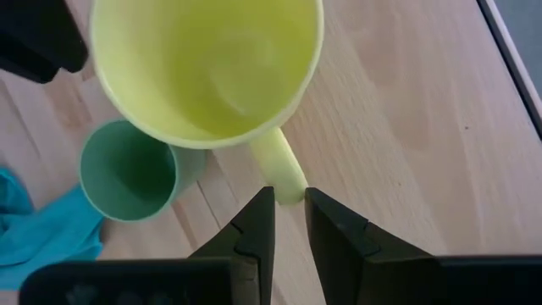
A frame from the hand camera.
Would a depth camera at this viewpoint give the green cup a greater depth reading than the yellow mug?
yes
To centre the green cup by trimming the frame, which side should I trim, right or left?
right
If the gripper sweeps from the far right of the camera view to the far left, does it pass the yellow mug after or before passing its current position?
after
Suppose the image were accidentally flipped top-to-bottom. On which side of centre would the green cup then be, left or right?
left
Once the picture is rotated 180 degrees, which would have the smaller top-origin y pixel value, the yellow mug or the green cup?
the green cup
